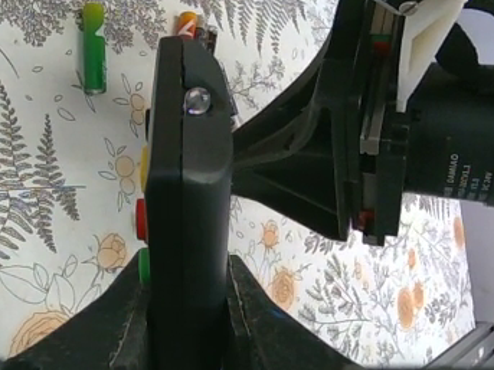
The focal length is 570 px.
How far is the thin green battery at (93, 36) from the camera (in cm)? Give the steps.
Physical size ≈ 4.4 cm
Edge pixels: (93, 3), (95, 92)
Size in pixels = sqrt((95 - 93)^2 + (92 - 3)^2) = 89 px
Distance from the camera = focal length * physical size / size in pixels = 570 * 4.4 / 89 = 28.2 cm
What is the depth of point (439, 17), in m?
0.174
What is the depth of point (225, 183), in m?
0.084
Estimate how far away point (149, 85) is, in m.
0.304
